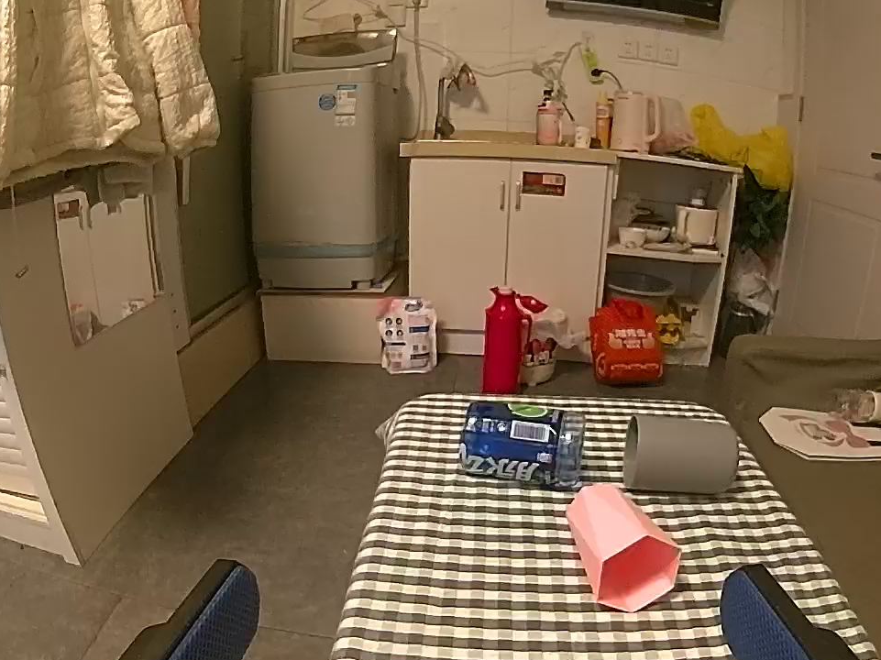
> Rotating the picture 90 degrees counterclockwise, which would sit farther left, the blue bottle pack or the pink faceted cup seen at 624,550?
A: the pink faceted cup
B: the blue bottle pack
B
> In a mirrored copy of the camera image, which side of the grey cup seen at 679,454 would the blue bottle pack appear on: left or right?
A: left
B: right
B
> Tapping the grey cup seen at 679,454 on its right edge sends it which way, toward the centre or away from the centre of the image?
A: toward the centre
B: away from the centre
A
